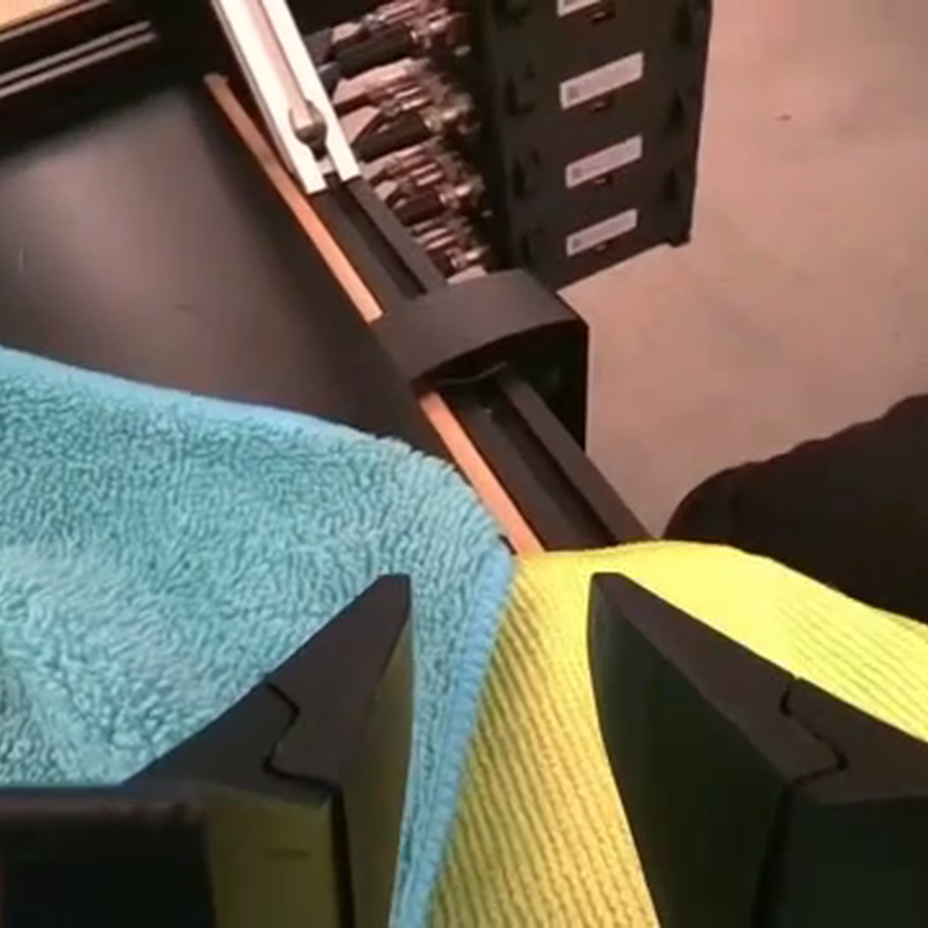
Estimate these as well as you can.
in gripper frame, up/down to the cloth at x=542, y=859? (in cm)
4.1 cm down
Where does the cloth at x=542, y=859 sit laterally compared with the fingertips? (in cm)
0.7 cm to the right
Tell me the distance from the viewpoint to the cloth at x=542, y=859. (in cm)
About 12.4 cm
